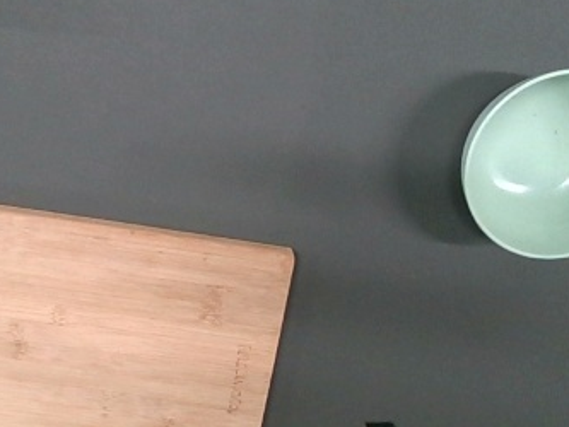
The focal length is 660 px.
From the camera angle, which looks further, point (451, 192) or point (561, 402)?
point (561, 402)

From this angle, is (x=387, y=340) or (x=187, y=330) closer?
(x=187, y=330)

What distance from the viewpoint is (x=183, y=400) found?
21.89 inches

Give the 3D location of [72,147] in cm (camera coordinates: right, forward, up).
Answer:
(-16.3, 49.4, 5.1)

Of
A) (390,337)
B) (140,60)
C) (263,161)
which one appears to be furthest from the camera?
(390,337)

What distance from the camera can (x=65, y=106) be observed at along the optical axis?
48.4cm

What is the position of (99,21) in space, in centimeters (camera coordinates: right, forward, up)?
(-13.4, 46.7, 13.9)

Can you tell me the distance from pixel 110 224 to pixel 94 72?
0.117 meters

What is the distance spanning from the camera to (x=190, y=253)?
514 millimetres

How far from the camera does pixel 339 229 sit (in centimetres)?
53.3

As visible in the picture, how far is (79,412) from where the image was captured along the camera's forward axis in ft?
1.813

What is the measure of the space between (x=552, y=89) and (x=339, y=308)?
23.0cm

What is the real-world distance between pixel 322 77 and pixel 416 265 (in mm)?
171

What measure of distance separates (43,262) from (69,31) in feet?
0.586

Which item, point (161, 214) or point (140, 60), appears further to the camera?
point (161, 214)

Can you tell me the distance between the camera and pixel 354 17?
19.00 inches

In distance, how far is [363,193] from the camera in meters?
0.526

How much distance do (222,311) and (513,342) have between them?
24.7 centimetres

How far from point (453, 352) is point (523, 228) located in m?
0.131

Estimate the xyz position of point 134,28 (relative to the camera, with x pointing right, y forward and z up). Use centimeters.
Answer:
(-10.9, 47.1, 13.4)

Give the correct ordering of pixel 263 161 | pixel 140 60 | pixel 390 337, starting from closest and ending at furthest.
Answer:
pixel 140 60 < pixel 263 161 < pixel 390 337

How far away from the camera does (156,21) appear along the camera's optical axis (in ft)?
1.545

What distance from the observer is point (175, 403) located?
0.557 m
